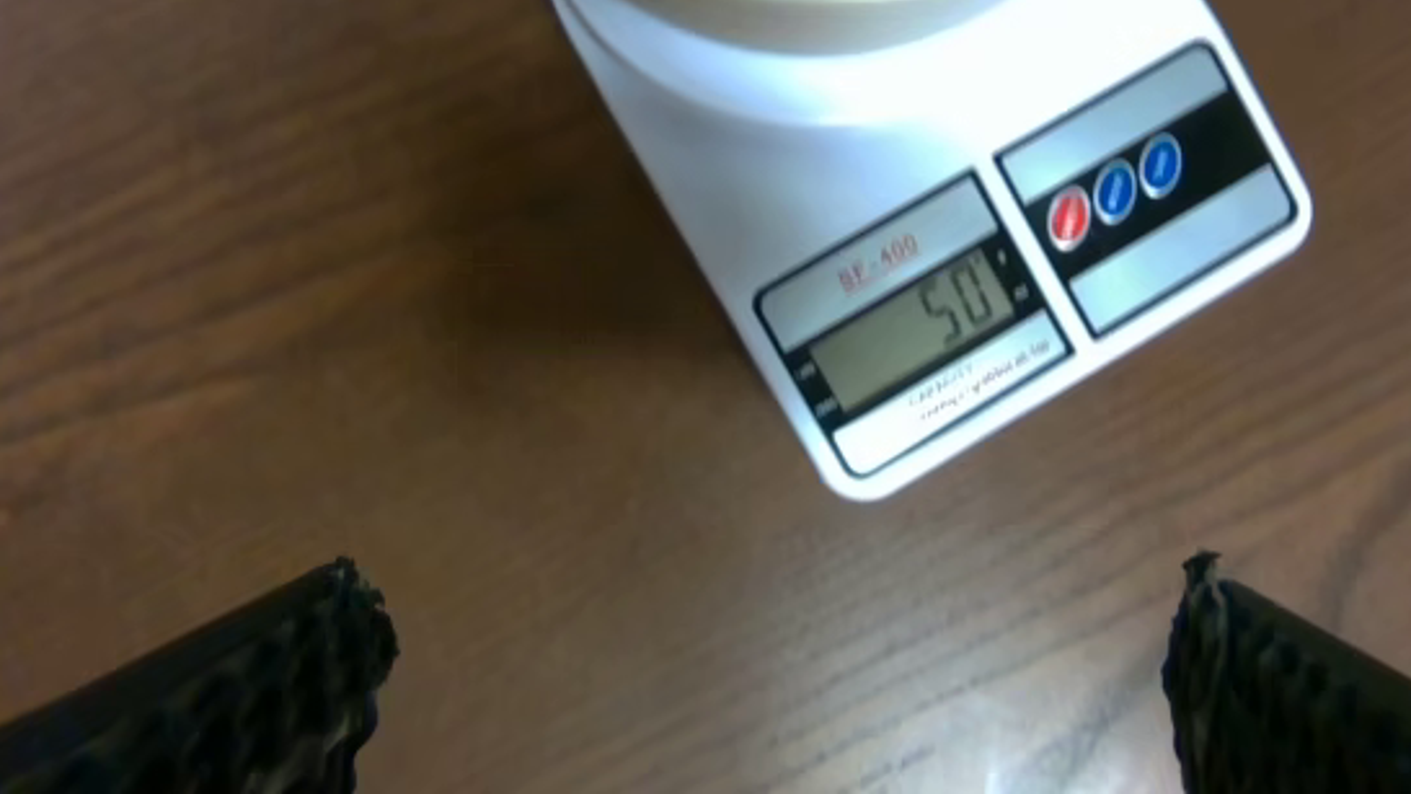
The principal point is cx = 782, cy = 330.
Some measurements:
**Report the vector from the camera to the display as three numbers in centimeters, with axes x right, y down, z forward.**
(4.3, -0.7, 21.5)

